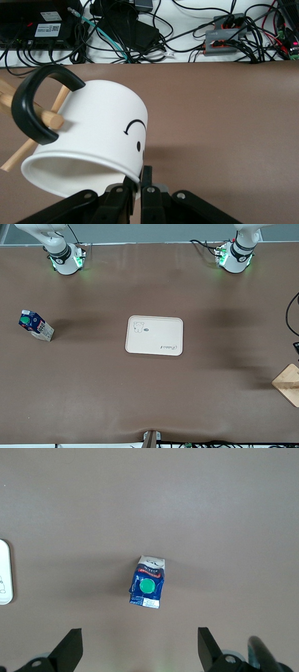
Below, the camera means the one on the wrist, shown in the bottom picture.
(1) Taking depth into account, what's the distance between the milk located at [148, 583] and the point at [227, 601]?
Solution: Roughly 0.35 m.
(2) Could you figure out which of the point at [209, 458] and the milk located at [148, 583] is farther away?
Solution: The point at [209, 458].
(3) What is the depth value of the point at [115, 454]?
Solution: Roughly 0.58 m.
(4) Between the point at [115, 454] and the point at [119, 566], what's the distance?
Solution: Roughly 0.34 m.
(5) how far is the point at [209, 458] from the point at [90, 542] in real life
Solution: Roughly 0.44 m.
